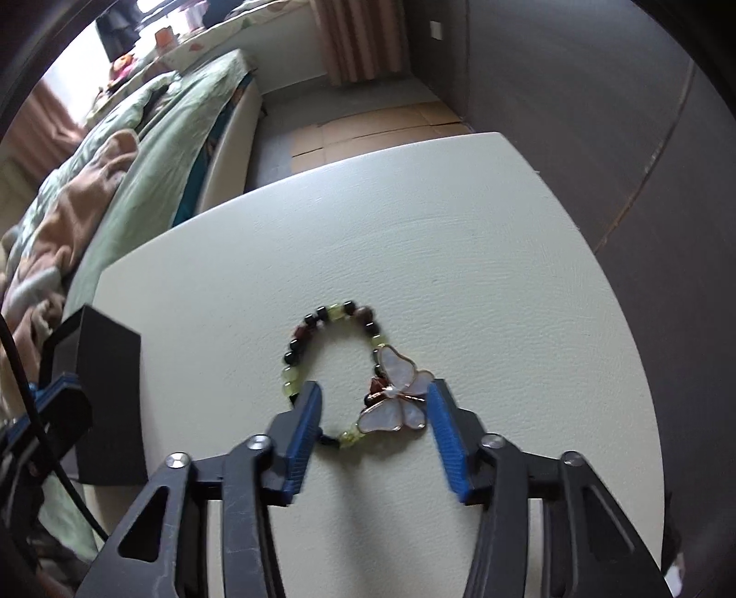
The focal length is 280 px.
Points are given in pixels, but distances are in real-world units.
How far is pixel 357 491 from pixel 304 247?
141mm

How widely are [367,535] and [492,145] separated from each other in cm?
27.0

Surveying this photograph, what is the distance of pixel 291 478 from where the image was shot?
2.75 inches

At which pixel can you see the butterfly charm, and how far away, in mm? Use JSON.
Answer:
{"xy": [395, 395], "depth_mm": 123}

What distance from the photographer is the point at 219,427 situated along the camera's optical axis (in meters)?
0.134

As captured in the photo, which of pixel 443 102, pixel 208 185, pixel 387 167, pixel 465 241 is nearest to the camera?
pixel 465 241

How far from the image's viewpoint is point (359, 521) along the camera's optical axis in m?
0.107

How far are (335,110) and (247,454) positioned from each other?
1415 mm

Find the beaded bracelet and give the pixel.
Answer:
(331, 349)

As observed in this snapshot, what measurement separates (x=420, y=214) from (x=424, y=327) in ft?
0.240

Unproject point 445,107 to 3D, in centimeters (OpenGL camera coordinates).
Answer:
(31.8, 91.0, -96.1)

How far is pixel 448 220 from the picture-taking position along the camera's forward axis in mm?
160

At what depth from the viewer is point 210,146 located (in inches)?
22.32

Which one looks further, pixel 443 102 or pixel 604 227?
pixel 443 102

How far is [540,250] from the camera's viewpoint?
14.2 cm

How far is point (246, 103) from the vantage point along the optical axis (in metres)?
0.835

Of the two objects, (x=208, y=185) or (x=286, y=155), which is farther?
(x=286, y=155)

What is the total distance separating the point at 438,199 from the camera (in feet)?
0.550

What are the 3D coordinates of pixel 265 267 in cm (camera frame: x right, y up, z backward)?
(-6.8, 3.2, -17.0)
